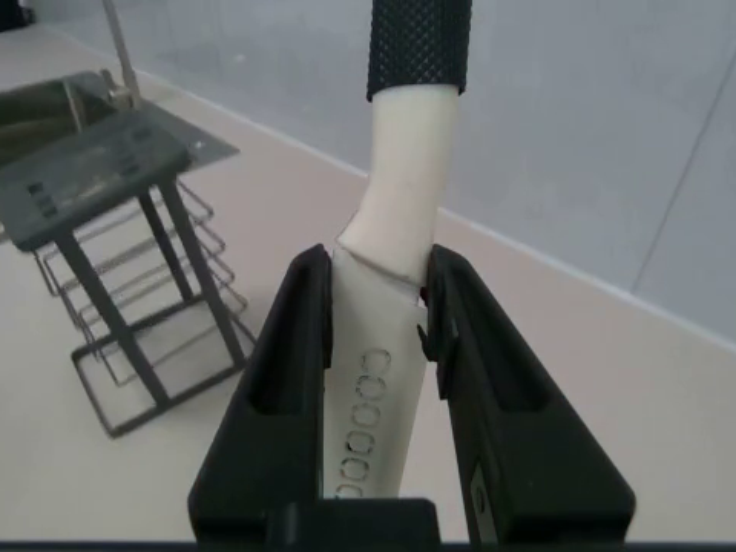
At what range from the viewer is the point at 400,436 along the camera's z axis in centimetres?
12.6

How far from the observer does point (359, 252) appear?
113 mm

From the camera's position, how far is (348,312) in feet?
0.379

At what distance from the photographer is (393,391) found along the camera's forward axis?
0.397 feet

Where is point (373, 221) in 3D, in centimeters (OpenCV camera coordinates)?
(0.1, -1.2, 11.4)

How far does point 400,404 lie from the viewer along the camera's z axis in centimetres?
12.2

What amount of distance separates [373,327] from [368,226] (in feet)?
0.076

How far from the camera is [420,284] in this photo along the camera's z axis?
0.381ft

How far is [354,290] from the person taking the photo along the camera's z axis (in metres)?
0.115

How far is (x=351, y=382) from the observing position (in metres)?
0.120

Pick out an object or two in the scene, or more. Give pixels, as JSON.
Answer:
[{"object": "white utensil", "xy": [393, 169]}]

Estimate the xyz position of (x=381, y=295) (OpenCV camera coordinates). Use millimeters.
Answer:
(3, 4, 114)
